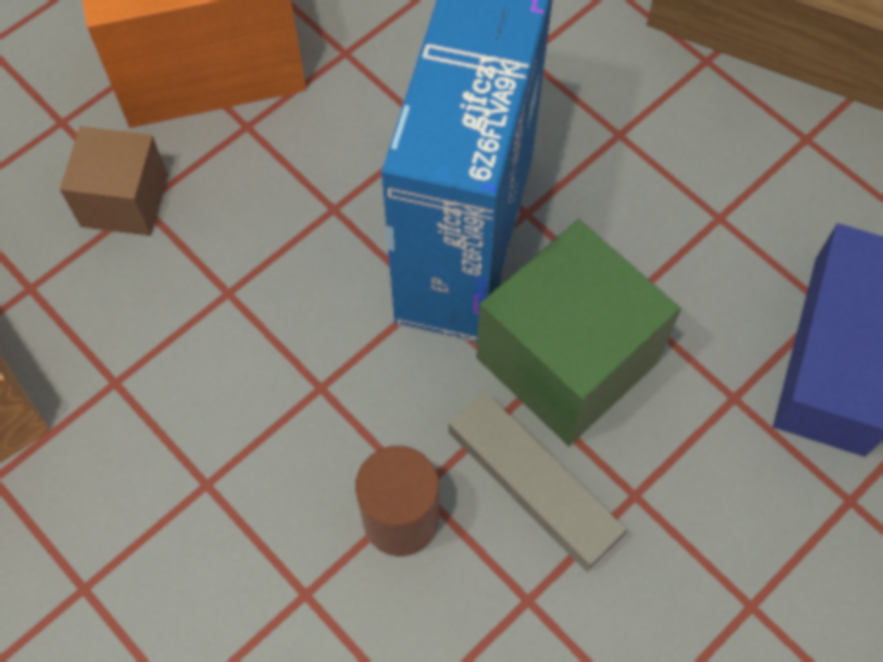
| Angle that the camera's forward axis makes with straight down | 25 degrees |
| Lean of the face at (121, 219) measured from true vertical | 0 degrees |
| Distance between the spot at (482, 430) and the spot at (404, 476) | 43 millimetres |
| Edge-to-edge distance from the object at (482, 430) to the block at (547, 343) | 9 millimetres |
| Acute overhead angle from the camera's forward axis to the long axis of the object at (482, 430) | 43 degrees |
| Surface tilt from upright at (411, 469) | 90 degrees |
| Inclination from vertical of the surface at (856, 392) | 90 degrees |
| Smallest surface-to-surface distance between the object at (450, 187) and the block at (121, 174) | 92 millimetres |
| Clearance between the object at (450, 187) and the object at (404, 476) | 53 millimetres |
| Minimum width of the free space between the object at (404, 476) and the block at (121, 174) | 123 millimetres |
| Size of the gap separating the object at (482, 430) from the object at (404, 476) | 19 millimetres |
